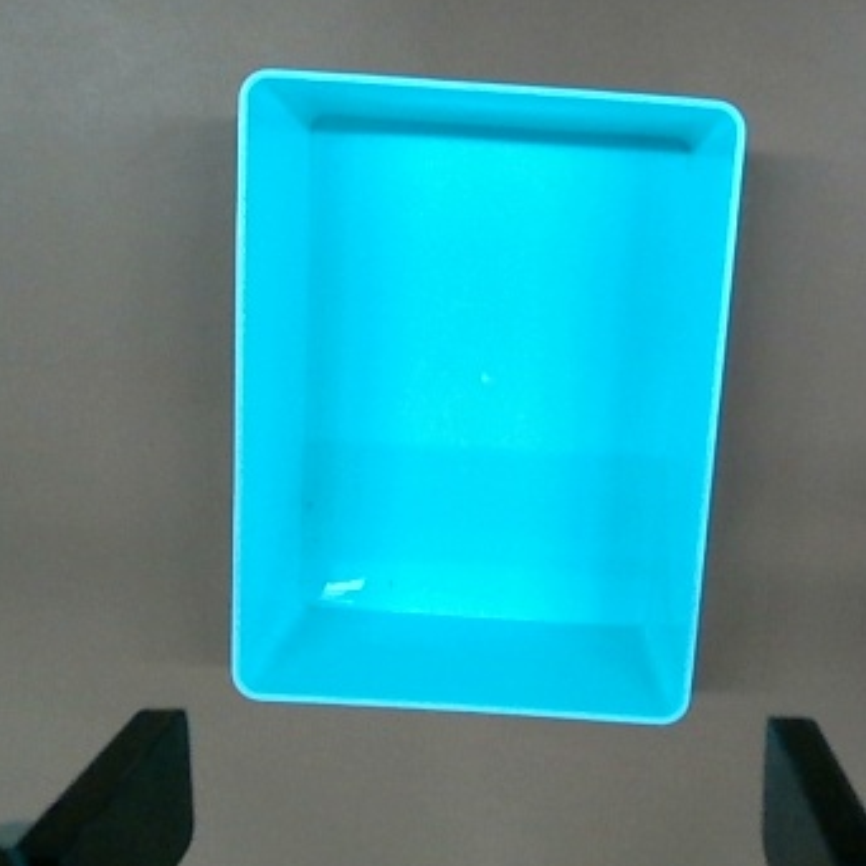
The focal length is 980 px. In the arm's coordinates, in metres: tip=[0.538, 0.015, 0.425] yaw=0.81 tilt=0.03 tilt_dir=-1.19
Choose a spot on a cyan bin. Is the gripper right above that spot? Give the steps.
Cyan bin: pixel (489, 94)
Going straight down, the gripper lands at: (534, 381)
Error right in the image ≈ -0.017 m
Error up in the image ≈ 0.151 m
Image right, in the arm's axes = (cos(yaw), sin(yaw)) = (cos(0.81), sin(0.81)) = (0.689, 0.724)
Image up, in the arm's axes = (-sin(yaw), cos(yaw)) = (-0.724, 0.689)
Move = error right · image right + error up · image up = -0.017 · (0.689, 0.724) + 0.151 · (-0.724, 0.689) = (-0.121, 0.092) m
Target = tip + move = (0.538, 0.015) + (-0.121, 0.092) = (0.417, 0.107) m
Length of the move = √((-0.121)² + 0.092²) = 0.152 m
Lined up (within 0.02 m)? 0.152 ≥ 0.02, so no
